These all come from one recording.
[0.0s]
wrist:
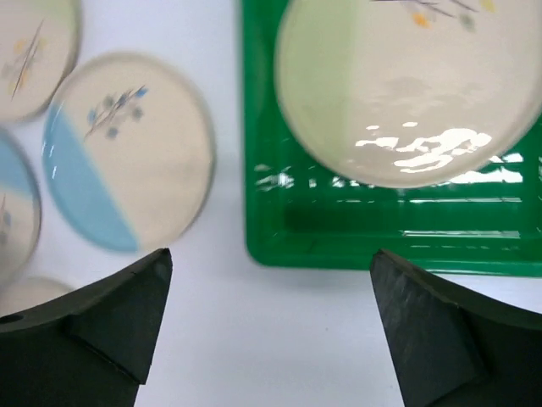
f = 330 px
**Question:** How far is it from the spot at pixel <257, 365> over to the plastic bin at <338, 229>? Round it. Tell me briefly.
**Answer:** ~6 in

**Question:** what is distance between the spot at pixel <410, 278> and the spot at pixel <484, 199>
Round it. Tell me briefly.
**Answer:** ~8 in

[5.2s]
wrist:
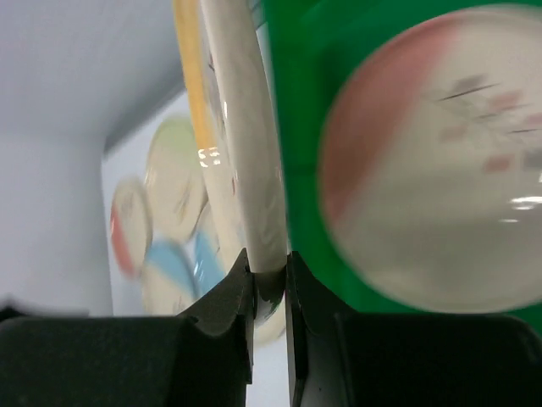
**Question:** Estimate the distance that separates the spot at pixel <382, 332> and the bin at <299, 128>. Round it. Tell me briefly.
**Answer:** Straight line: 12 in.

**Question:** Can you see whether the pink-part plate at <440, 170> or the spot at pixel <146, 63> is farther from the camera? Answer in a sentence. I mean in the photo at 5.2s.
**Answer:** The spot at pixel <146, 63> sits farther back.

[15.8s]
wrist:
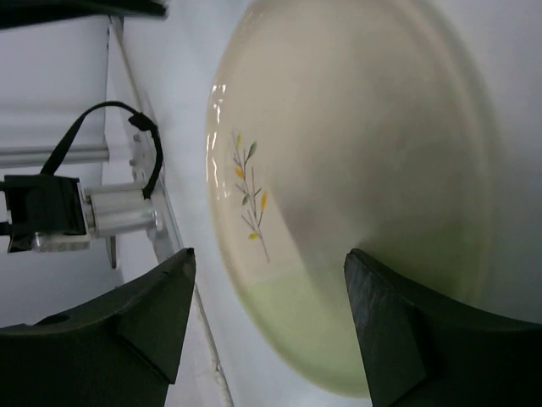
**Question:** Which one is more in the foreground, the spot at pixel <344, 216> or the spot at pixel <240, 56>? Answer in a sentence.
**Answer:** The spot at pixel <344, 216> is the nearer one.

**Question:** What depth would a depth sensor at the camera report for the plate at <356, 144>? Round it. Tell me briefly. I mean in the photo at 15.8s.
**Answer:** About 6 in from the camera.

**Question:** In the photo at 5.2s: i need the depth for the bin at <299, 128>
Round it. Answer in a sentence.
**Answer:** Its depth is about 12 in.

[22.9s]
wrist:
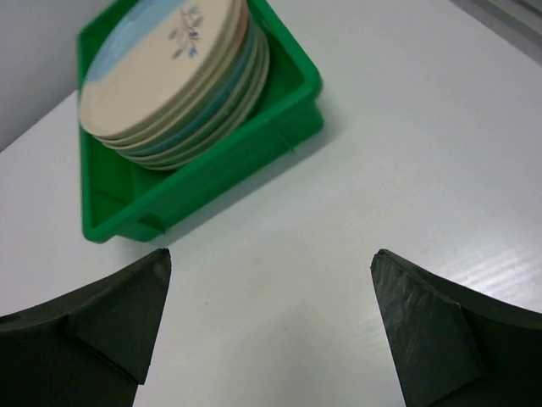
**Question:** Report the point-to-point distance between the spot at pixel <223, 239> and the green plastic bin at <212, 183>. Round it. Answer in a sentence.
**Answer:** It comes to 2 in.

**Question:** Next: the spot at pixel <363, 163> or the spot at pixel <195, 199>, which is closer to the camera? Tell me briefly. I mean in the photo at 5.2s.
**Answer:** The spot at pixel <363, 163>, I think.

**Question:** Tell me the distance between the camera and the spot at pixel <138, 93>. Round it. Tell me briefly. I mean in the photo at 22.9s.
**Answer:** Roughly 12 in from the viewpoint.

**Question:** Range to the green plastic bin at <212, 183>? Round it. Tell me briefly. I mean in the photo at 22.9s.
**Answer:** 11 in or so.

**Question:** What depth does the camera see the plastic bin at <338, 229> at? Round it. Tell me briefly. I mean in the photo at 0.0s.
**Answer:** Around 12 in.

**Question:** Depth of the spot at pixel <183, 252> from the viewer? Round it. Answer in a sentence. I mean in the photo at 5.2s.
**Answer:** I'd say 22 in.

